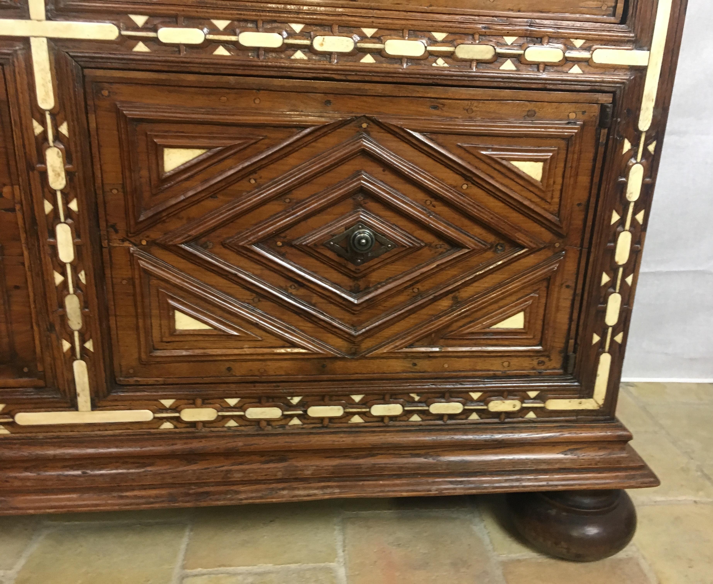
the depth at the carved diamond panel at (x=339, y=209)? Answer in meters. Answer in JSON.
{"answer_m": 0.765}
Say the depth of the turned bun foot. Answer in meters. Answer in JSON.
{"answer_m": 0.817}
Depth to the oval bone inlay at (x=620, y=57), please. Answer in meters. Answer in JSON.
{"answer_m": 0.740}
